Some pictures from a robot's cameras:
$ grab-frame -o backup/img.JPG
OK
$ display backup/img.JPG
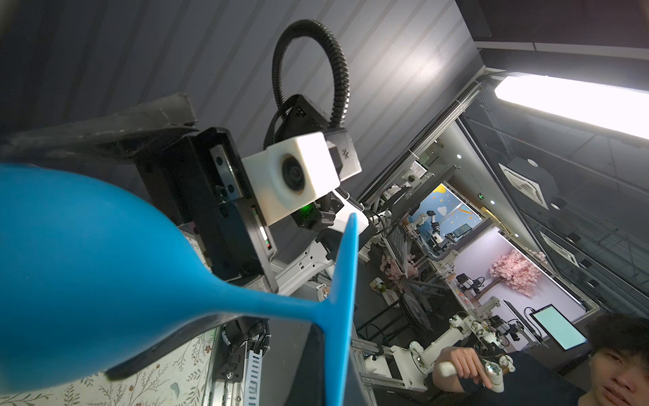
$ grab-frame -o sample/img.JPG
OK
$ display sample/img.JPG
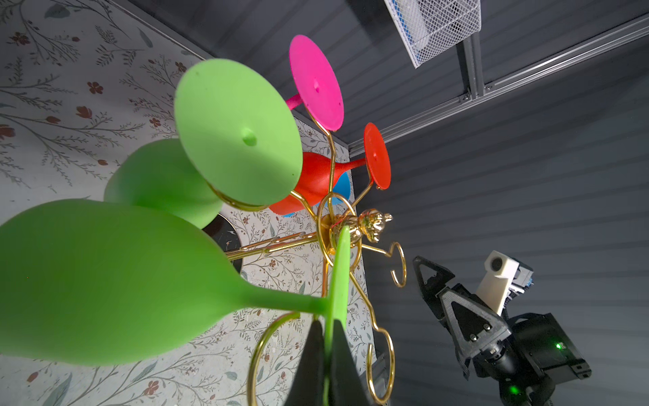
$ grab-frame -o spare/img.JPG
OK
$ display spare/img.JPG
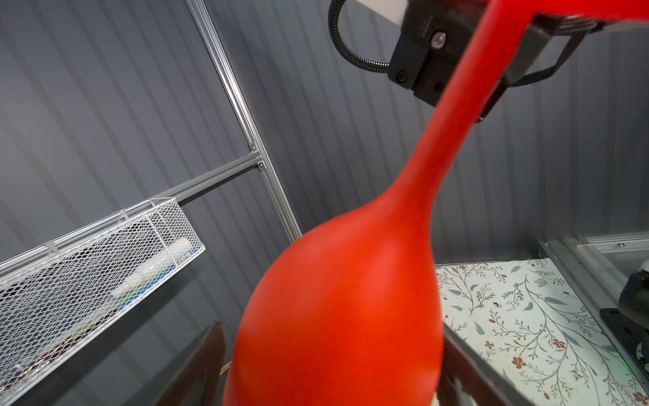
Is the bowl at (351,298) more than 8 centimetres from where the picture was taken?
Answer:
no
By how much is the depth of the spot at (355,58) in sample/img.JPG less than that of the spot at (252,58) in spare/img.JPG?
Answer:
11.4 centimetres
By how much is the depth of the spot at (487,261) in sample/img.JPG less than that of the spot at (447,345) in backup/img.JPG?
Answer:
52.6 centimetres
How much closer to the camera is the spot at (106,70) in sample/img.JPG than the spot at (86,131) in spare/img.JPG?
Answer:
7.8 centimetres
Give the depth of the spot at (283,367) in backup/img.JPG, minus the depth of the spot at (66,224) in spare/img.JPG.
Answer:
26.2 centimetres
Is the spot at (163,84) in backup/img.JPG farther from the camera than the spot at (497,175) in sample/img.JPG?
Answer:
no
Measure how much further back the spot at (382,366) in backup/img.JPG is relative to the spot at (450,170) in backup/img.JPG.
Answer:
30.0 centimetres
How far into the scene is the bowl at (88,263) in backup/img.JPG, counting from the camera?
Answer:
7.0 centimetres
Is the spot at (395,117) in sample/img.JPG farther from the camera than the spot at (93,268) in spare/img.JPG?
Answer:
yes
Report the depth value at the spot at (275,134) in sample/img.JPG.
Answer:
13.7 centimetres
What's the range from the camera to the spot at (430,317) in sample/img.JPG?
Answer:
71.9 centimetres
